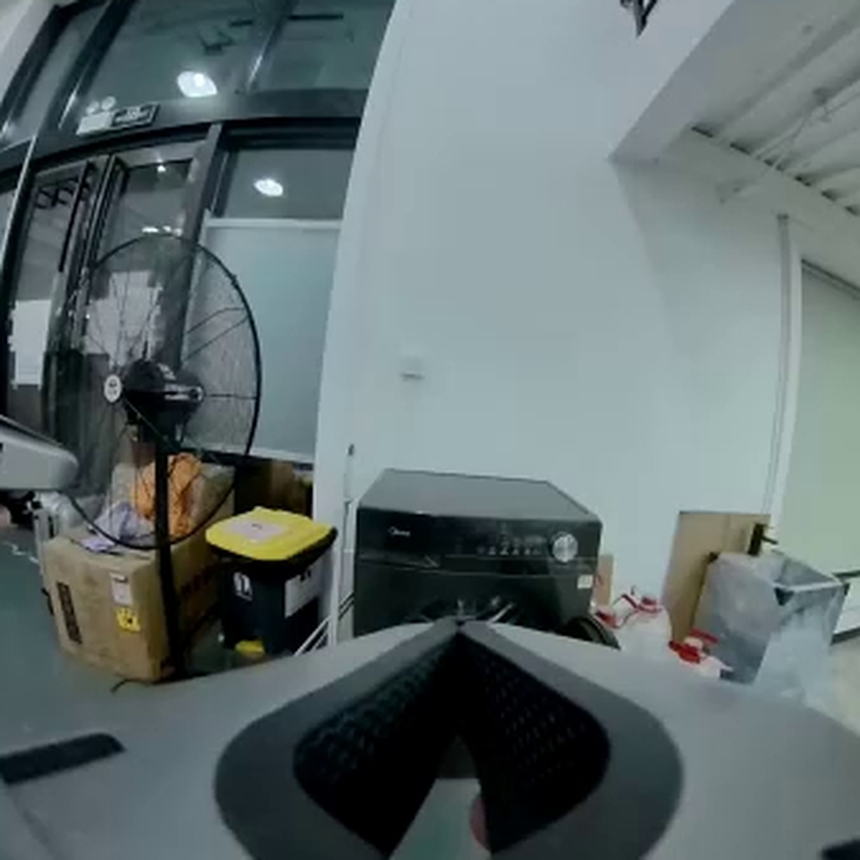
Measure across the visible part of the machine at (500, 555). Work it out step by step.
True size: about 56.9 cm
Endpoints: (355, 552), (597, 557)
Apparent size = sqrt((597 - 355)^2 + (557 - 552)^2) = 242 px
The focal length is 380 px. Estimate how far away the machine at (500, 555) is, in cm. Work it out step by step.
Depth = focal length * true size / apparent size = 380 * 56.9 / 242 = 89.3 cm
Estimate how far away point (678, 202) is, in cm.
153.5
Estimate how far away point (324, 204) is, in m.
1.755
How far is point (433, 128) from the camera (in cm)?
142.1
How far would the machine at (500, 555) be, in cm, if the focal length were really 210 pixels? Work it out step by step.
Depth = focal length * true size / apparent size = 210 * 56.9 / 242 = 49.4 cm
